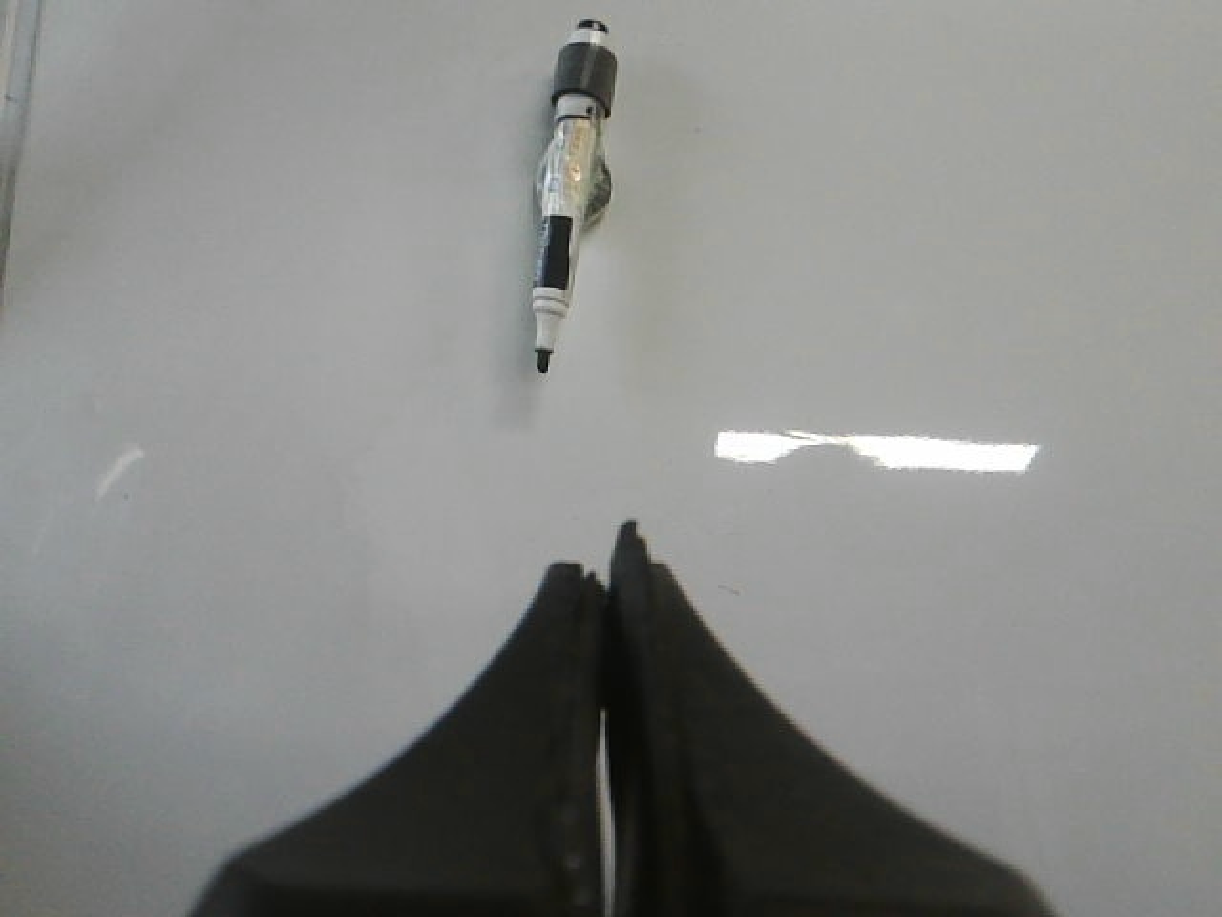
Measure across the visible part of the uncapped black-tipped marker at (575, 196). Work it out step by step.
Physical size ~ 2.9 cm
Endpoints: (536, 193), (608, 200)
Apparent size = sqrt((608 - 536)**2 + (200 - 193)**2) = 72 px
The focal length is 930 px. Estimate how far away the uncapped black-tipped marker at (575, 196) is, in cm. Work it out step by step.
Distance = focal length * physical size / apparent size = 930 * 2.9 / 72 = 37.5 cm
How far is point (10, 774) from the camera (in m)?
0.363
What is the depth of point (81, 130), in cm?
37.9
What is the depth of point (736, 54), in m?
0.367
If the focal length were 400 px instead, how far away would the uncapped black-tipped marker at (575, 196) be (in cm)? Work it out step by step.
Distance = focal length * physical size / apparent size = 400 * 2.9 / 72 = 16.1 cm
